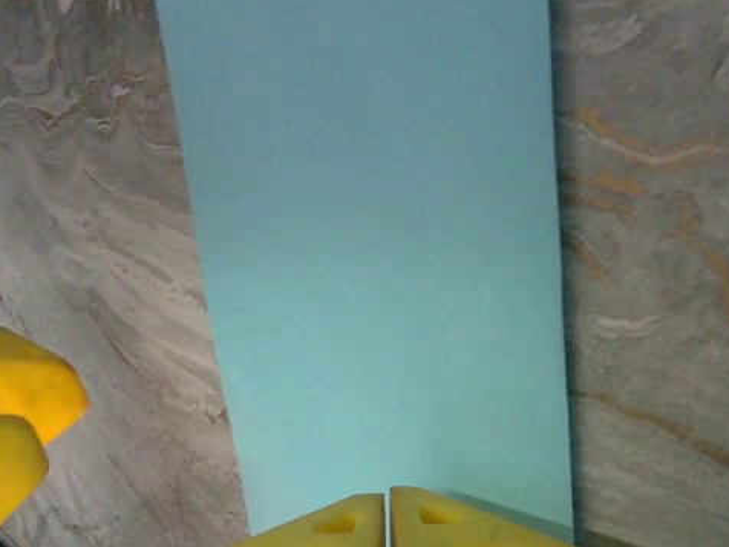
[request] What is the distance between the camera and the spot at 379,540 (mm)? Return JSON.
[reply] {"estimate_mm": 74}
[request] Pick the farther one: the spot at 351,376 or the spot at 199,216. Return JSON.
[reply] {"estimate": "spot at 199,216"}
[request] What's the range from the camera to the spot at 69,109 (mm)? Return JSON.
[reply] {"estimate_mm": 188}
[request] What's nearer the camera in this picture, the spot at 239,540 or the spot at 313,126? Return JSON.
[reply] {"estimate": "spot at 313,126"}
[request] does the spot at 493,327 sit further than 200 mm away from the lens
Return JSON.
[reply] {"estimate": false}
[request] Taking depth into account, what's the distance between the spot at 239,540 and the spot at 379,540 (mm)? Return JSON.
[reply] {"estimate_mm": 112}
